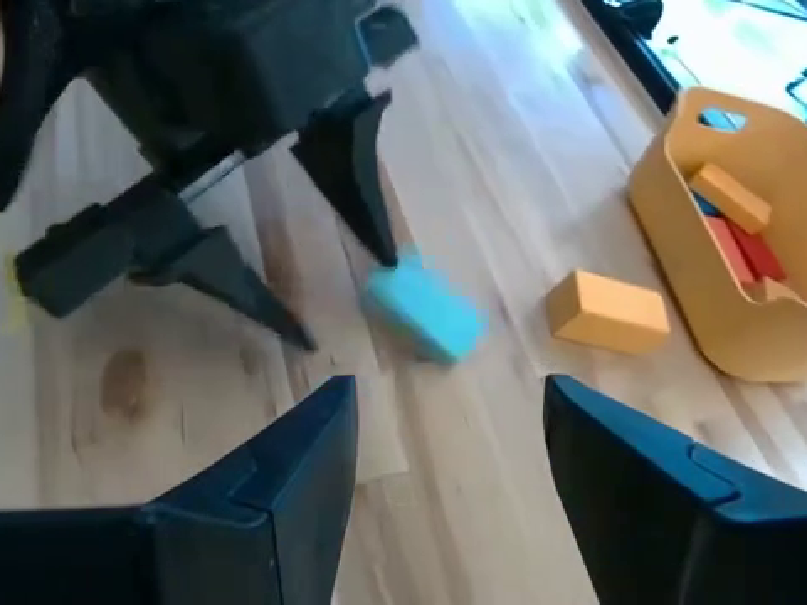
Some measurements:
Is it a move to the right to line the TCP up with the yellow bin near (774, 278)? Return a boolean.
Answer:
true
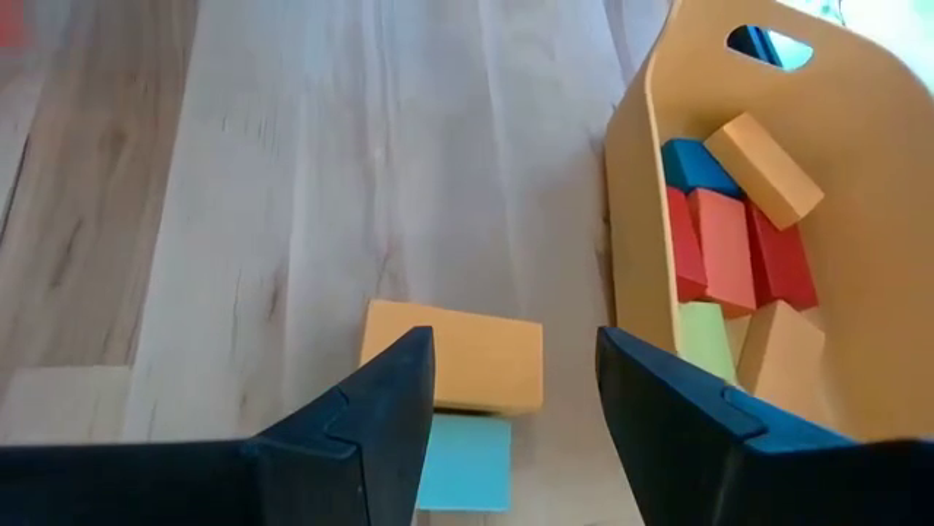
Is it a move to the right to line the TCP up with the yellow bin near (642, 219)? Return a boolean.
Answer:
true
